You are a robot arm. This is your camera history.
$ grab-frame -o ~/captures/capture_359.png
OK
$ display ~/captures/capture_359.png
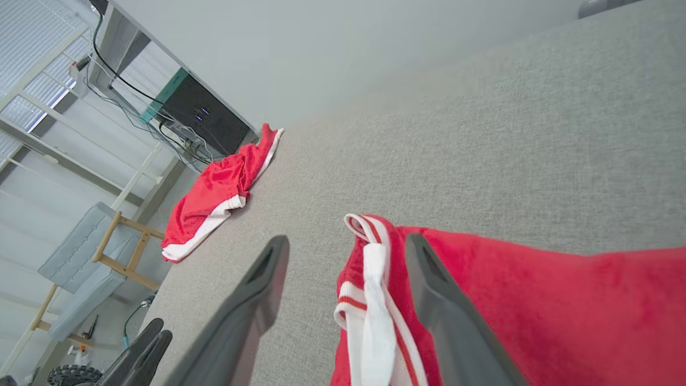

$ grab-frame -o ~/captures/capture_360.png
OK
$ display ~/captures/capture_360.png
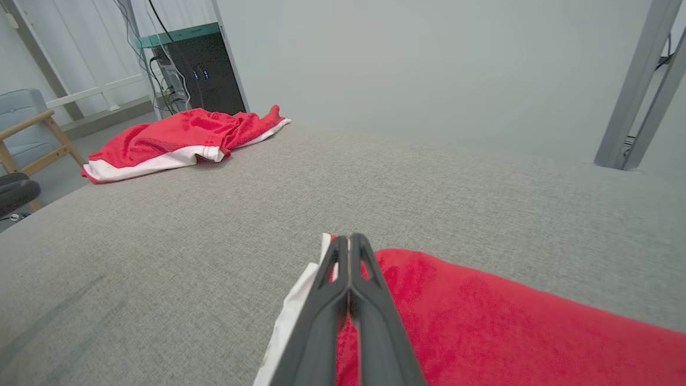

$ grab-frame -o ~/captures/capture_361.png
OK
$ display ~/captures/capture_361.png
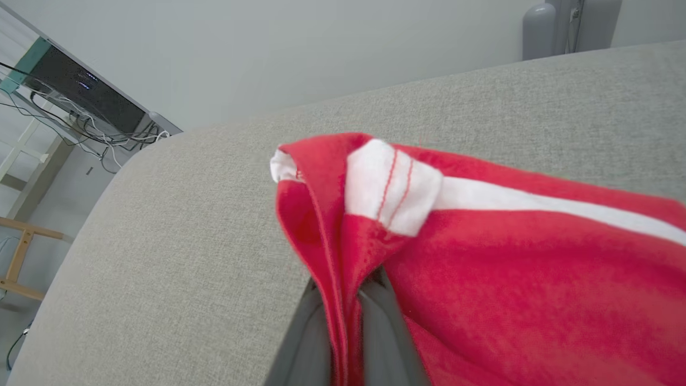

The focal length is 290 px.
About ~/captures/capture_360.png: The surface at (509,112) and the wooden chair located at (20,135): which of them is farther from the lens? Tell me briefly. Looks like the wooden chair located at (20,135).
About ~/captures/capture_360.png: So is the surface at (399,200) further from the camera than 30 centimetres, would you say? No
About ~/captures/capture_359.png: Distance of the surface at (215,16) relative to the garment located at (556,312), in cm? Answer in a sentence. My estimate is 92.4 centimetres.
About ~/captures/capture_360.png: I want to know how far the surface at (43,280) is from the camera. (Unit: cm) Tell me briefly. 23.9 centimetres, roughly.
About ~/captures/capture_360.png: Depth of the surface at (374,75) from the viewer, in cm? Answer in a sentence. I'd say 71.2 centimetres.
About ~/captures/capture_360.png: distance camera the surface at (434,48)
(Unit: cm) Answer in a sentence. I'd estimate 60.4 centimetres.
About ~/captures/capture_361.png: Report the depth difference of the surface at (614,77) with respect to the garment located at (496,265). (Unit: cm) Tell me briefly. Estimated 4.7 centimetres.
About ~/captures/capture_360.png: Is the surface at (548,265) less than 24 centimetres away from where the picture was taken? Yes
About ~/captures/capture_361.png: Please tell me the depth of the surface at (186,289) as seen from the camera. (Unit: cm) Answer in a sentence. The camera is 22.3 centimetres from the surface at (186,289).
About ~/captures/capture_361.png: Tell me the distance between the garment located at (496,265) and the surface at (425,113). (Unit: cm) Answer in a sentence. My estimate is 12.8 centimetres.
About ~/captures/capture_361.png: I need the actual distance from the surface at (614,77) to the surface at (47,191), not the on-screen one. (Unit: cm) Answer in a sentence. I'd say 281.6 centimetres.
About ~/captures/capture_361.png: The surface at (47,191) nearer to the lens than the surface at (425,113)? No
